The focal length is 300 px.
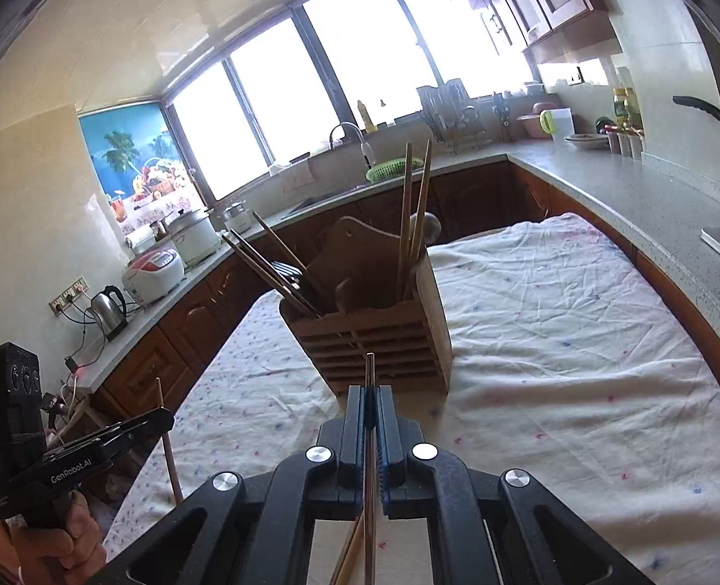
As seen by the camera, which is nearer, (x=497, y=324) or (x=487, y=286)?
(x=497, y=324)

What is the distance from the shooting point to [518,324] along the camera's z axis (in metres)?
0.330

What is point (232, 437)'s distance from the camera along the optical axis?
346 millimetres

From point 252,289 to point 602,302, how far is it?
5.272 feet

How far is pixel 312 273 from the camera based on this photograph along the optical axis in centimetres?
33.6

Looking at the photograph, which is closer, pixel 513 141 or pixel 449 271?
pixel 449 271

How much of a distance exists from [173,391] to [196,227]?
36.95 inches

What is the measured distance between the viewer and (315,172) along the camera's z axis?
1.830m

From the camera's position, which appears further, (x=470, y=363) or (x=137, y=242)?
(x=137, y=242)

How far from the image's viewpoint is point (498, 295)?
392 mm

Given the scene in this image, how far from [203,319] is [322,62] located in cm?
175.7

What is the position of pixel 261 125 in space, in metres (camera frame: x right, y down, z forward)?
(-0.726, -1.249, 1.927)

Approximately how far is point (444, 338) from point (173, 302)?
120.5 cm

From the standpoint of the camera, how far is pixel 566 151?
0.811 meters

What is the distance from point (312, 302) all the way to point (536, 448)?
0.859 ft

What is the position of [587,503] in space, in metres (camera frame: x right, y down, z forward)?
(0.167, 0.150, 0.132)

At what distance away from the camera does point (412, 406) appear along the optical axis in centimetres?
29.4

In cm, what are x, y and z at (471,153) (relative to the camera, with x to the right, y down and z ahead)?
(52.5, -67.5, 127.5)

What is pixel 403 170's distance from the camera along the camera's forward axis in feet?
4.359

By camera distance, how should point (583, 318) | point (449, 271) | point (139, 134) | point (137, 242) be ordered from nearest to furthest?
point (583, 318), point (449, 271), point (137, 242), point (139, 134)

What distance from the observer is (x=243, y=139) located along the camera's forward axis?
1.987m

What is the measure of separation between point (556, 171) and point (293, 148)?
181.9 centimetres

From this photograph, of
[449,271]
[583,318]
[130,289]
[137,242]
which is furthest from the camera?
[137,242]
